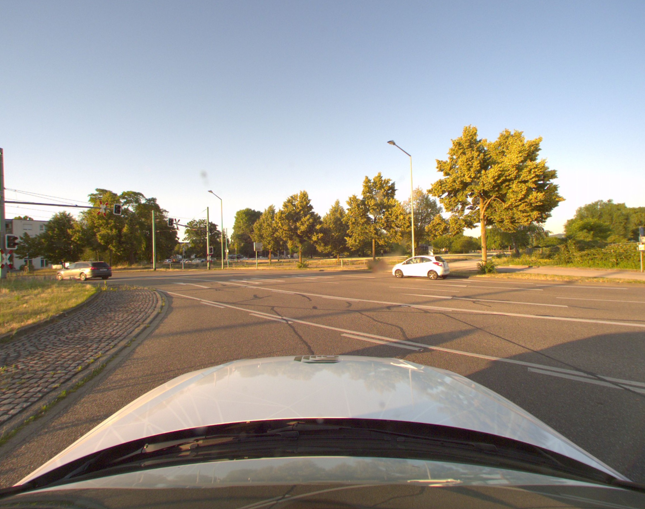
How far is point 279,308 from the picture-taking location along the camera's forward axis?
797 centimetres

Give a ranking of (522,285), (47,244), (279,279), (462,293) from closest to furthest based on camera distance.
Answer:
(462,293) < (522,285) < (279,279) < (47,244)

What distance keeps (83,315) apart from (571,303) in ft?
44.7

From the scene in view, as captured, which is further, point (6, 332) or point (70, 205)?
point (70, 205)

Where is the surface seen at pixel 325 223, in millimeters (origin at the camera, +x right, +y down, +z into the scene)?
(305, -4252, 38509)

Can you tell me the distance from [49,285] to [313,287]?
13.4 metres

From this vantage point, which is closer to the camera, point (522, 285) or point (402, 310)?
point (402, 310)

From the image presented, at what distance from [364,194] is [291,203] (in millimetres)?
10992

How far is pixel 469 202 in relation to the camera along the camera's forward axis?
20.4 m

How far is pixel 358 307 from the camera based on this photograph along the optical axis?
796 cm

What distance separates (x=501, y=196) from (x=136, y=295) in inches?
838

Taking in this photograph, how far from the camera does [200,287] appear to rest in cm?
1401

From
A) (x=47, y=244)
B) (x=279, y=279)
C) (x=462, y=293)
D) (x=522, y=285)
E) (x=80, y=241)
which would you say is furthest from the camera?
(x=47, y=244)

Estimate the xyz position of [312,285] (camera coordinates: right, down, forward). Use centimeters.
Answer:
(-57, 157, 1407)

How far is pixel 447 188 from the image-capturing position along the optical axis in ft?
65.5

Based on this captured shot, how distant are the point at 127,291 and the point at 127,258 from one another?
55596 millimetres

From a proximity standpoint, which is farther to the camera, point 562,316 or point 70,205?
point 70,205

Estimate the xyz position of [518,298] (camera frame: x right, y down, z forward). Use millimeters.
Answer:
(6638, 1469, 9566)

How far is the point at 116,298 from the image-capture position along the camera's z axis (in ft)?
31.2

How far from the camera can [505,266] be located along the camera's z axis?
23.8m

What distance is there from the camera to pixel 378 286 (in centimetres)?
1328

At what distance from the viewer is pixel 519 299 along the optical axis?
9.37m

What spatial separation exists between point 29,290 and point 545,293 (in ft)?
69.8
